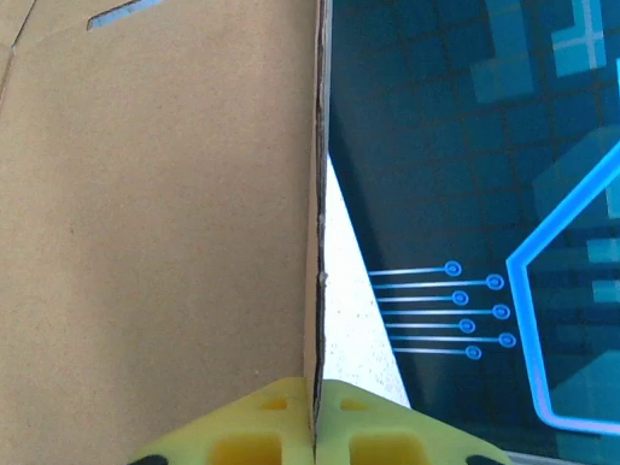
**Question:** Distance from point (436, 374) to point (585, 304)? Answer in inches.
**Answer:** 7.7 inches.

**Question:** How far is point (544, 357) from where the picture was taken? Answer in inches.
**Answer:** 19.4 inches.

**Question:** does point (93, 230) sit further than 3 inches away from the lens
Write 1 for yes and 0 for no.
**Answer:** 1

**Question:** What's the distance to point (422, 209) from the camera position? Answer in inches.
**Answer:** 18.8 inches.

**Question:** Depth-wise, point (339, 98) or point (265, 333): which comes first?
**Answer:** Point (265, 333).

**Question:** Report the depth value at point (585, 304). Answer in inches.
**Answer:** 17.6 inches.

